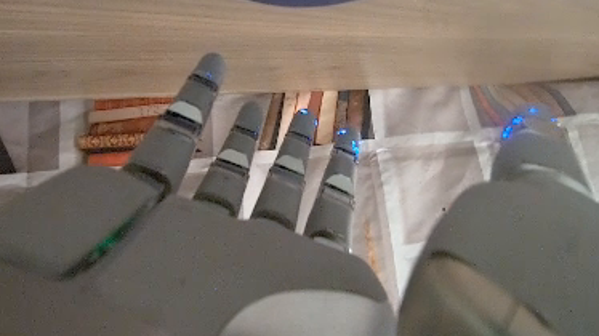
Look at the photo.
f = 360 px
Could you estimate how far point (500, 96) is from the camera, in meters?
About 0.610 meters

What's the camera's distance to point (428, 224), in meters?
About 0.546 meters

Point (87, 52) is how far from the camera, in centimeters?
About 33.3 centimeters

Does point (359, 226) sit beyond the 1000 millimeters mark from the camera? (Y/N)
N

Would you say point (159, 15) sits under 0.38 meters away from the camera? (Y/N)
Y

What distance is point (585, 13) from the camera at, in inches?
About 15.2 inches

